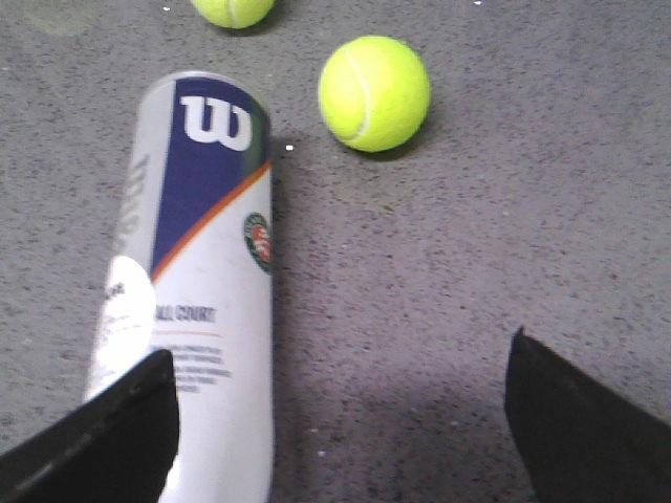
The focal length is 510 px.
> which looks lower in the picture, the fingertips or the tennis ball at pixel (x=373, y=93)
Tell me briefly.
In the picture, the fingertips appear lower than the tennis ball at pixel (x=373, y=93).
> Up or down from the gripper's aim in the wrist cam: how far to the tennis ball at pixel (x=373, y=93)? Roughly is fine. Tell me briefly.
Roughly 48 mm up.
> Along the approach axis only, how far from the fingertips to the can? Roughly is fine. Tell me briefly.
Something like 87 mm.
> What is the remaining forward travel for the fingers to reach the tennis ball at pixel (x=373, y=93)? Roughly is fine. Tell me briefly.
Approx. 191 mm.
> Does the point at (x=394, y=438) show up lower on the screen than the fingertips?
Yes.
